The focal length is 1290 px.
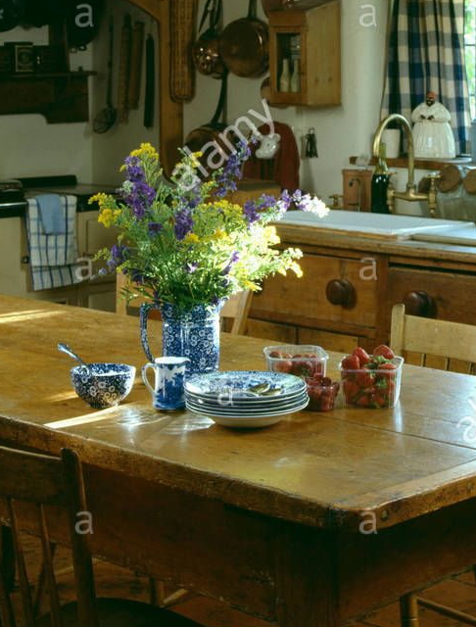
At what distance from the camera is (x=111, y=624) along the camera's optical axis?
8.94ft

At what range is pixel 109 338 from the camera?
11.7ft

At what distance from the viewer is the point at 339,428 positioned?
2.64 meters

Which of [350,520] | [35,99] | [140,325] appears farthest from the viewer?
[35,99]

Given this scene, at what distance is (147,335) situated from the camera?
3.31 meters

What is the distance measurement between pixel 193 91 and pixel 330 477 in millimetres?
5240

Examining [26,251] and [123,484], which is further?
[26,251]

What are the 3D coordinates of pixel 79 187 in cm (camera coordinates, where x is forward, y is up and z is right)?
(795, 77, -96)

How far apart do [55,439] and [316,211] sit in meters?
0.79

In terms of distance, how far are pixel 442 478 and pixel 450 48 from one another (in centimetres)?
395

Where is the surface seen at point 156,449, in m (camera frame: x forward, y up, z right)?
(2.48, -0.25, -0.15)

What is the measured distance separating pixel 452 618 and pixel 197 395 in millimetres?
1466

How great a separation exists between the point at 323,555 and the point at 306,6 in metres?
4.49

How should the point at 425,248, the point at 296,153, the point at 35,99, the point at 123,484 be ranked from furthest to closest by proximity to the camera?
the point at 35,99, the point at 296,153, the point at 425,248, the point at 123,484

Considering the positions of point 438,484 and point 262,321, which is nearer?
point 438,484

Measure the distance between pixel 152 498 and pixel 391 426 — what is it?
1.63 ft

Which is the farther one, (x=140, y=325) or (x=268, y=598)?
(x=140, y=325)

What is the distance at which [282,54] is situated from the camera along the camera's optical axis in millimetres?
6343

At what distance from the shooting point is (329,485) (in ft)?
7.31

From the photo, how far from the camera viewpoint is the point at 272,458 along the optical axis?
2419mm

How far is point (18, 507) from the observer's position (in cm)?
277

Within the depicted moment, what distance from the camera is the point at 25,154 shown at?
26.0ft

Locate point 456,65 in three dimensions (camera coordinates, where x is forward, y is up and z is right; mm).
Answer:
(5848, 1147, 1011)
